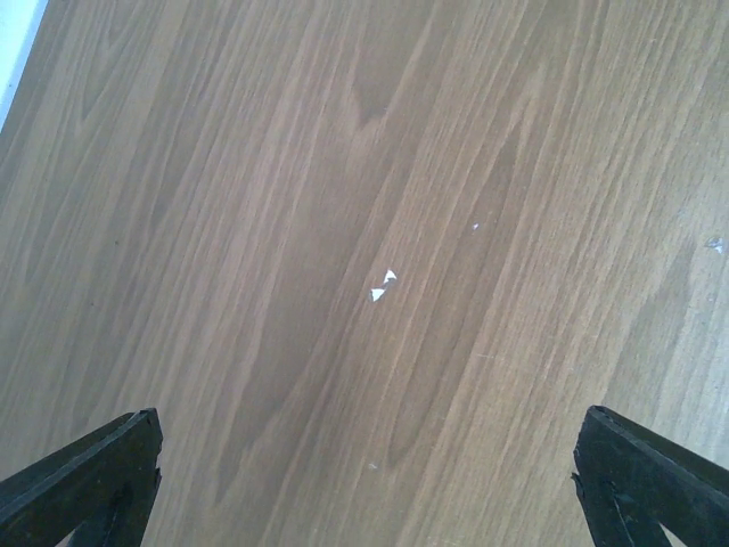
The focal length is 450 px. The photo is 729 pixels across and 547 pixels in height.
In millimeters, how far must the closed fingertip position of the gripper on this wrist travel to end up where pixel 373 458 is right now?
112

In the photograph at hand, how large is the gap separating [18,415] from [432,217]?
252 mm

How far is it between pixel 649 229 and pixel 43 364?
1.017ft

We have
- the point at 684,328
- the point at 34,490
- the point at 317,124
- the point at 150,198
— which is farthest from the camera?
the point at 150,198

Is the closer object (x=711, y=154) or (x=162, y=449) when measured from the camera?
(x=711, y=154)

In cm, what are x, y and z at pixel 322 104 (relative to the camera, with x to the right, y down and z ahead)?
(-2.0, -8.6, 22.1)

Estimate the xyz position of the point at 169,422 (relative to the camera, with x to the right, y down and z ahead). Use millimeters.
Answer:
(-98, 73, 224)

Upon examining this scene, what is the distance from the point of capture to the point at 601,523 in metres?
0.084

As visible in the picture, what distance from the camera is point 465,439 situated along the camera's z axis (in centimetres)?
18.9

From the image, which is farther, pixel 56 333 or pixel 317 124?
pixel 56 333

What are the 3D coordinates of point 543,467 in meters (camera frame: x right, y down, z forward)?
(0.073, 0.077, 0.180)

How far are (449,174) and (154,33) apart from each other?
0.624 feet

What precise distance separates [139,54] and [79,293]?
0.140m

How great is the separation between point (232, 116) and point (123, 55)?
87 mm

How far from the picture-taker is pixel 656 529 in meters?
0.077

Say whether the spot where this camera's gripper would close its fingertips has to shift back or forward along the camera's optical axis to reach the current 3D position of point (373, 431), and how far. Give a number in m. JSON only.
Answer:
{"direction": "forward", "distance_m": 0.103}

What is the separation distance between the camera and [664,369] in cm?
17.3

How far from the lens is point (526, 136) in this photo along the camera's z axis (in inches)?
7.69

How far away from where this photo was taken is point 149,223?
240 mm

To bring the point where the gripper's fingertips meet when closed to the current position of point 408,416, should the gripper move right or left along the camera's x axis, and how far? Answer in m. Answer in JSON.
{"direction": "right", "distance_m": 0.019}

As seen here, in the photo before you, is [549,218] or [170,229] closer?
[549,218]

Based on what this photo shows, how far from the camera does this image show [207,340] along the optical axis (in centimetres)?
22.3

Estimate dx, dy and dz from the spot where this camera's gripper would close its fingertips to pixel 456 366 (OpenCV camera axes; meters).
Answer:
(0.039, 0.004, 0.098)

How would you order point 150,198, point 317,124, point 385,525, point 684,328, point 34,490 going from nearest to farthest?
point 34,490
point 684,328
point 385,525
point 317,124
point 150,198

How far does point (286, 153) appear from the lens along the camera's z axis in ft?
0.733

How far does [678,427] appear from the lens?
0.557ft

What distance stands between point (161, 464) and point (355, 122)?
0.195 m
